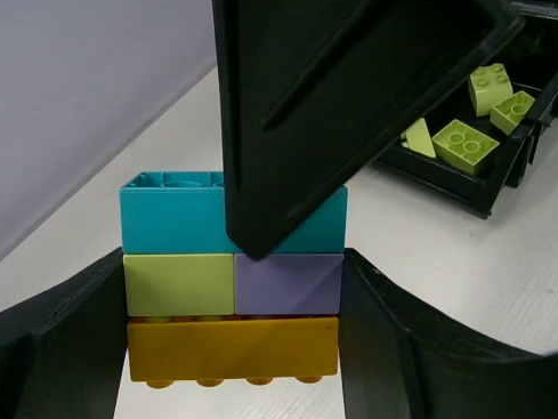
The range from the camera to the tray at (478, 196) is 35.2cm.
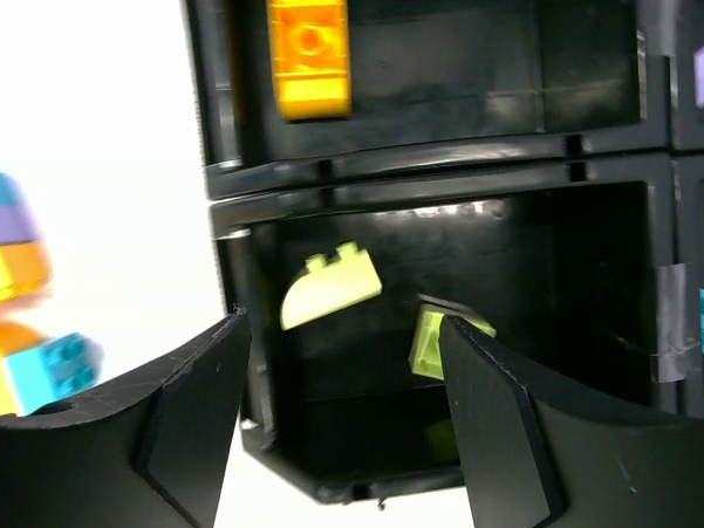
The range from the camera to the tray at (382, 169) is 16.0cm.
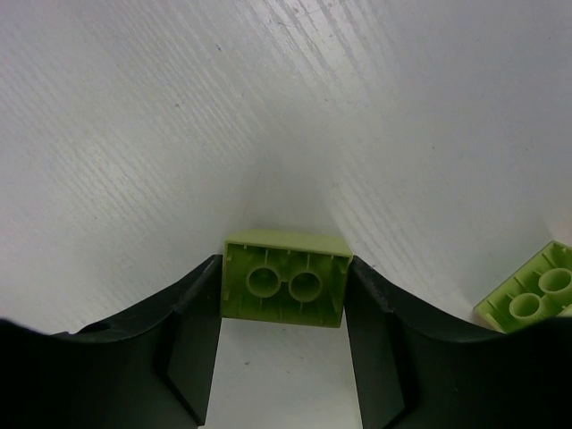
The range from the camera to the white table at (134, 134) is 13.4cm.
